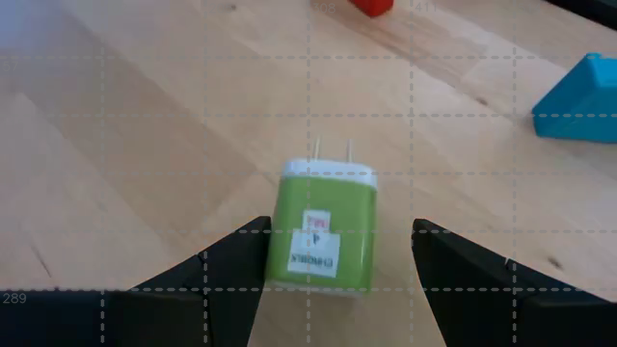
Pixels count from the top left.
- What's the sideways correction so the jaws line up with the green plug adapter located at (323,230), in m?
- 0.006 m left
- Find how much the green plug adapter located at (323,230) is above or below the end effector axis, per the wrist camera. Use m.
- 0.010 m up
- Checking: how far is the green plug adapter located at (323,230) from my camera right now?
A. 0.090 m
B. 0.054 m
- A.
